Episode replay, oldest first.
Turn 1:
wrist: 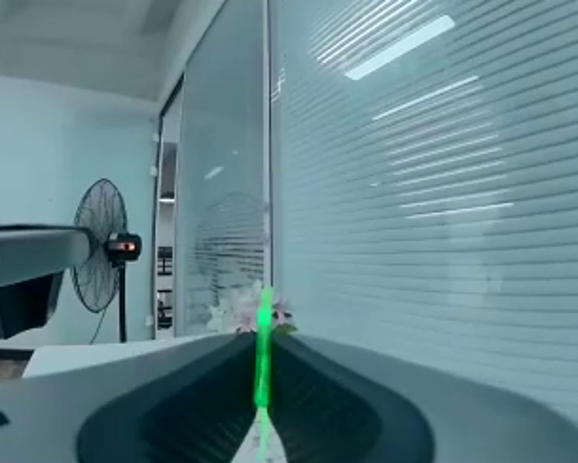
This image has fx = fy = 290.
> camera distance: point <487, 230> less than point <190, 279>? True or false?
true
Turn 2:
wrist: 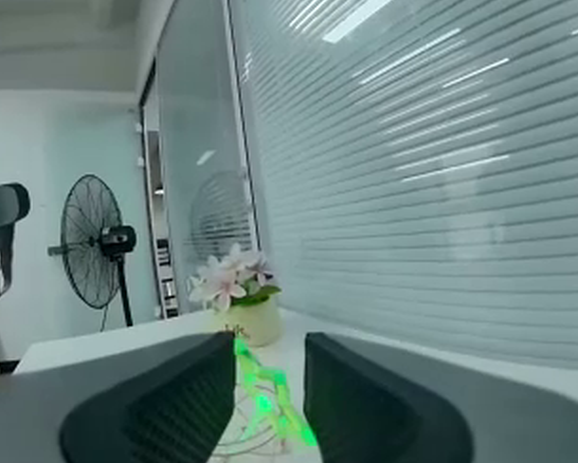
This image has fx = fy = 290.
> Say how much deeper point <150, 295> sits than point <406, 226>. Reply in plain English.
Depth difference is 1.89 m.
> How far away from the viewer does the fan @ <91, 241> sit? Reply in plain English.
Looks like 1.35 m.
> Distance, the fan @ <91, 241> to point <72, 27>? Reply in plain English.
About 2.45 m.
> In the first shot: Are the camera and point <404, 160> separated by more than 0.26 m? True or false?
true
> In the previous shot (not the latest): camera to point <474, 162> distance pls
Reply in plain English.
0.44 m, roughly.
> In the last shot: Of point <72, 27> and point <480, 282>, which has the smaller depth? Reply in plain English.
Point <480, 282> is the nearer one.
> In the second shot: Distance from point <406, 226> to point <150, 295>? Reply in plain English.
It's about 2.44 m.
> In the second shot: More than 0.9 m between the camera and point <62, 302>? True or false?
true
